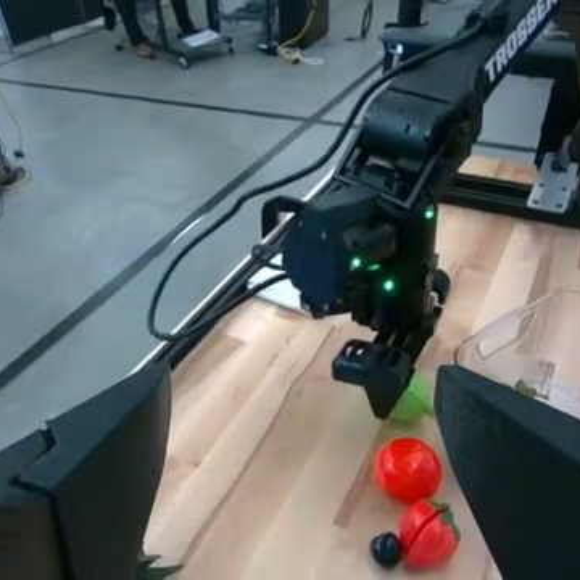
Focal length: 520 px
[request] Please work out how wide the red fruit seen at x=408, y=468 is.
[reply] 2.0in
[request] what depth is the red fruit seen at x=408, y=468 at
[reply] 15.8in
